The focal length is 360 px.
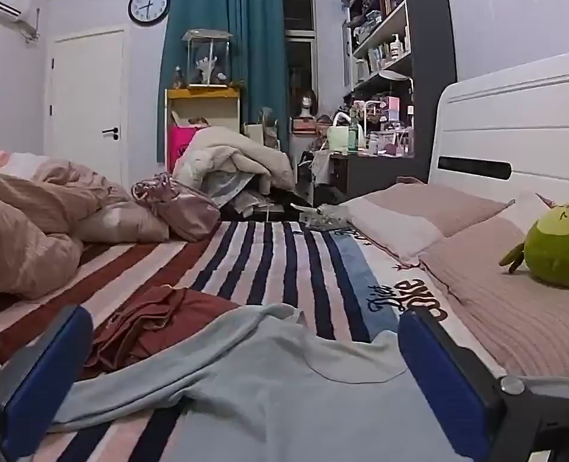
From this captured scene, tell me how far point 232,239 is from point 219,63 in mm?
2126

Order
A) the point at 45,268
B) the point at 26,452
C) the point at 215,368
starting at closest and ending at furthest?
the point at 26,452
the point at 215,368
the point at 45,268

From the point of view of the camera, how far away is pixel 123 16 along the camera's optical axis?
2746 millimetres

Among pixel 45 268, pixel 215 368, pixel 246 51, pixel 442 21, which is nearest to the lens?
pixel 215 368

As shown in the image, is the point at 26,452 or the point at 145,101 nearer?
the point at 26,452

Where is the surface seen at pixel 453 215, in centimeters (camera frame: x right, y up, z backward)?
(52.0, 4.1, -102.9)

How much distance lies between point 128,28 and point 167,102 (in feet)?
3.10

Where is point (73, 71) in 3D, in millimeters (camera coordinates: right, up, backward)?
(-2013, 1526, -2818)

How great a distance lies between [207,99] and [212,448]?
9.483 feet

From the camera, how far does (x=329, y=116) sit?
120.87 inches

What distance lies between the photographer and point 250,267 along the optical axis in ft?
3.15

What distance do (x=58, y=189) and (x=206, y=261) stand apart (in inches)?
17.69

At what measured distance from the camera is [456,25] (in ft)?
4.74

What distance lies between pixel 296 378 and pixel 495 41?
148.0 centimetres

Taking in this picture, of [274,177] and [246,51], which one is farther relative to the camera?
[246,51]

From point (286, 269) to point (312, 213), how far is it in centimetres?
52.9

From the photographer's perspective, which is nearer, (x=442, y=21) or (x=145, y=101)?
(x=442, y=21)

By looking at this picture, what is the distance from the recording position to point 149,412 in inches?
14.89

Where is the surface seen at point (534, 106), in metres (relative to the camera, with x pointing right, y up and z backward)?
(0.783, 0.356, -0.872)

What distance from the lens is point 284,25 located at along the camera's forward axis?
2821 mm

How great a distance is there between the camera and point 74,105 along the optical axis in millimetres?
2895

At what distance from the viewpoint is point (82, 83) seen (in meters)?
2.86

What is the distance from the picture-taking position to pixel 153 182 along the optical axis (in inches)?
43.59
